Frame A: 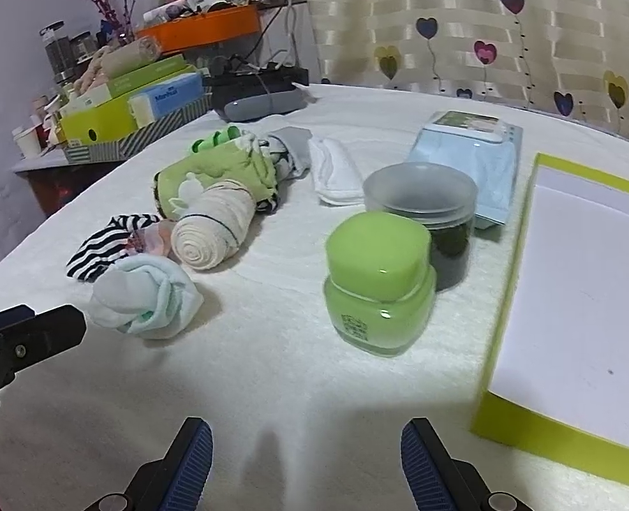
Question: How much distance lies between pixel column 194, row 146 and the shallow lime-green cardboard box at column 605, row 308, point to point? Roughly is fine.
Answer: about 0.39m

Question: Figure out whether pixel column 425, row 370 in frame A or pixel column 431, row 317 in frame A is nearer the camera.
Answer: pixel column 425, row 370 in frame A

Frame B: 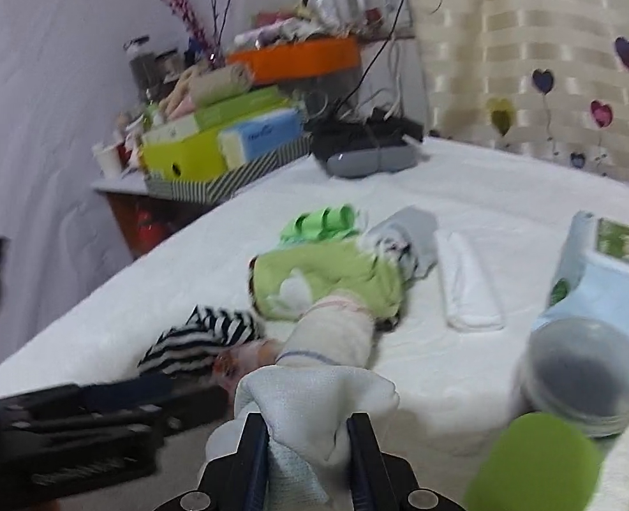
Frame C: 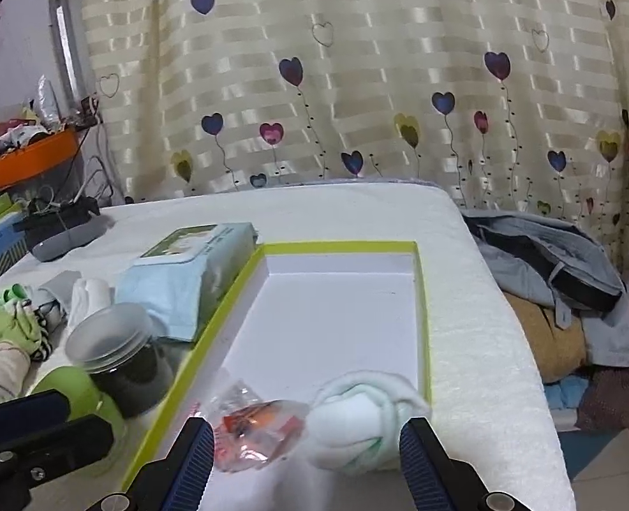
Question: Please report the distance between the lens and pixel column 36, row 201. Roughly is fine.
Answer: about 0.55m

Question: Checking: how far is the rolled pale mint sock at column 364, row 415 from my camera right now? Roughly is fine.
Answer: about 0.17m

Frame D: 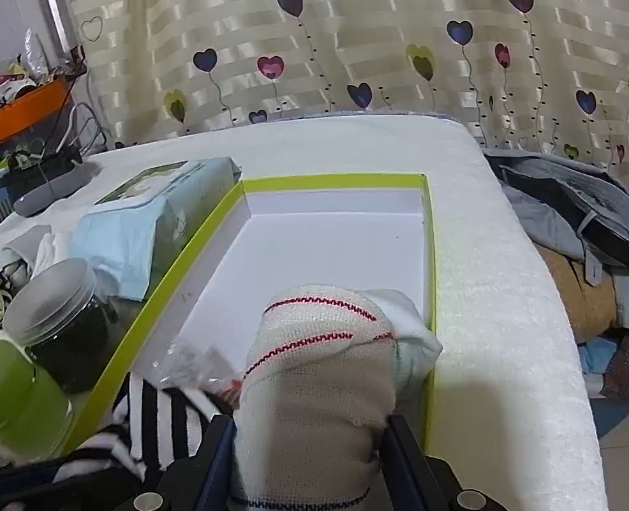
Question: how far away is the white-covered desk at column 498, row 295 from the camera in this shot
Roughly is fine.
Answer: about 0.22m

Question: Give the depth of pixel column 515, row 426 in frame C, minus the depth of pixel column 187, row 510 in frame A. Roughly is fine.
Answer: 0.13m

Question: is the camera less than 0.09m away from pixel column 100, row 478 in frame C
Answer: no

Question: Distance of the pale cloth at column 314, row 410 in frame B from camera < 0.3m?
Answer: yes

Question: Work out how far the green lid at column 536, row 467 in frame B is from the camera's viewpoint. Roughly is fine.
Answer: about 0.11m

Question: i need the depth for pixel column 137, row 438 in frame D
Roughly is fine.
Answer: about 0.12m

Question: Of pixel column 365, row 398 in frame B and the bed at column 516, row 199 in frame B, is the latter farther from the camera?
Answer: yes

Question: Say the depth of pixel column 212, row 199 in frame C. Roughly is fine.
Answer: about 0.66m

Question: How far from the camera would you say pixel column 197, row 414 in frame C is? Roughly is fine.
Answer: about 0.24m

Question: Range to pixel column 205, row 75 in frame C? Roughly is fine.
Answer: about 0.73m

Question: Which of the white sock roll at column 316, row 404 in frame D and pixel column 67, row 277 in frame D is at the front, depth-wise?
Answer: the white sock roll at column 316, row 404 in frame D

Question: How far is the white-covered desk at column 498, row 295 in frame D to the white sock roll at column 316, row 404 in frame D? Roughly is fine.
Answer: about 0.17m

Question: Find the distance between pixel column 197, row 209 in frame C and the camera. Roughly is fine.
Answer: about 0.62m

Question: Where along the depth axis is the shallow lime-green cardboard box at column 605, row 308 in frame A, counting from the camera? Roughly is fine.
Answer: about 0.20m

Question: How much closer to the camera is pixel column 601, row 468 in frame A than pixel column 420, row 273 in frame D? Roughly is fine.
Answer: 0.12m

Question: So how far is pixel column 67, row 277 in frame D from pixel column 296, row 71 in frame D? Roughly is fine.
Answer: about 0.64m

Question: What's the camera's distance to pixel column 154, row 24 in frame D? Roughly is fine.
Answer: about 0.63m

